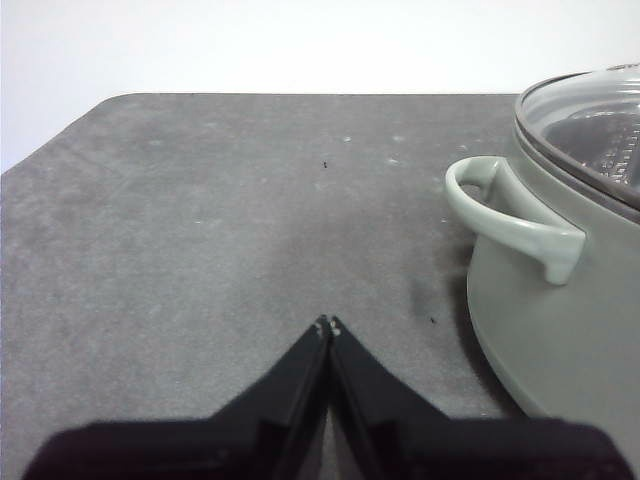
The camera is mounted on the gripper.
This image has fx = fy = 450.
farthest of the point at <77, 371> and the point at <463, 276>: The point at <463, 276>.
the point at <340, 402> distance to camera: 3.9 in.
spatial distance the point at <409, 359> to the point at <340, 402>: 7.5 in.
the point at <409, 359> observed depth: 11.0 in.
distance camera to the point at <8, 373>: 10.5 in.
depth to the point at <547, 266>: 7.2 in.
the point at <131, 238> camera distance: 15.2 in.
